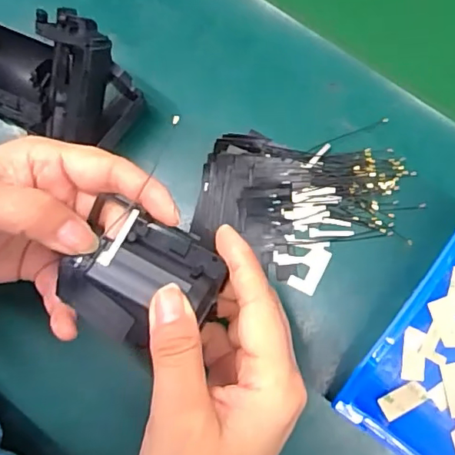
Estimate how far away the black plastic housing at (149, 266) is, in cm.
23.3
